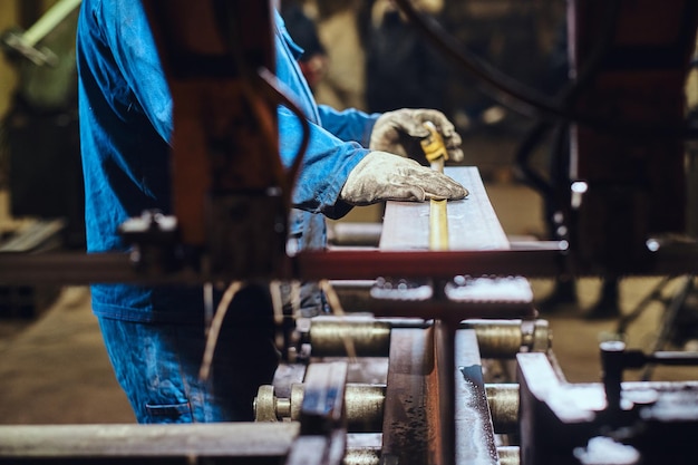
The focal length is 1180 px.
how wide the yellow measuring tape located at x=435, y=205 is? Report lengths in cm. 2.7 cm
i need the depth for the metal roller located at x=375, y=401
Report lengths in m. 2.180 m
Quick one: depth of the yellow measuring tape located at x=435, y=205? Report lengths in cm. 217.5 cm
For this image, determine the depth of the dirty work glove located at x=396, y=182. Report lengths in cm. 207.0 cm
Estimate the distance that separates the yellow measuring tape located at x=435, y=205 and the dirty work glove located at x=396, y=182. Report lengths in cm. 13.5 cm
